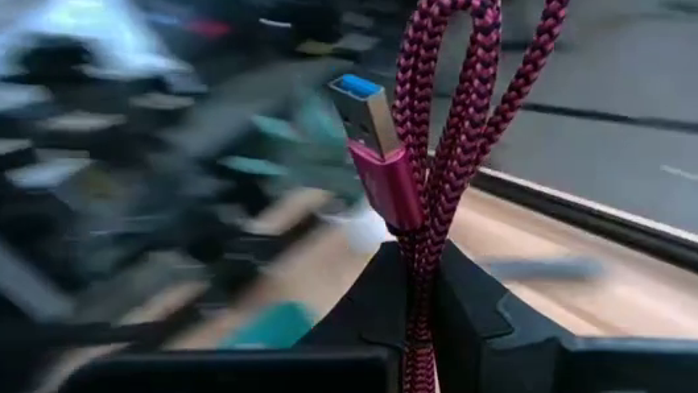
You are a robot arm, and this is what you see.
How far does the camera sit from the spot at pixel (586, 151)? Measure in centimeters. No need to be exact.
189
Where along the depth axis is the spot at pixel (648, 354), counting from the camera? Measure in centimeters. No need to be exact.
3
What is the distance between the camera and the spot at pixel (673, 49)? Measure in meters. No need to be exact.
2.17
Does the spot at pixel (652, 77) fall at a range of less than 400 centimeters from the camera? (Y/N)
Y
